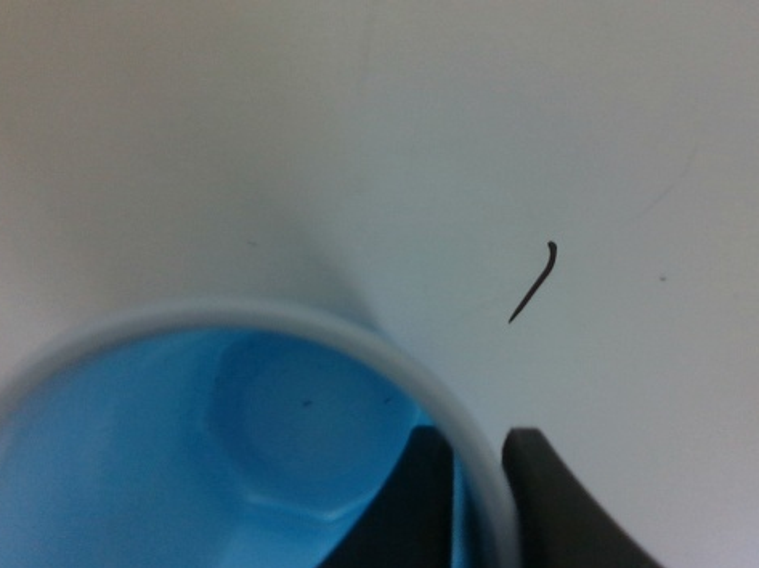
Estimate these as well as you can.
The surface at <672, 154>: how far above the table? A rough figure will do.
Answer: 0 cm.
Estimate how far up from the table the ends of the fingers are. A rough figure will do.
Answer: 5 cm.
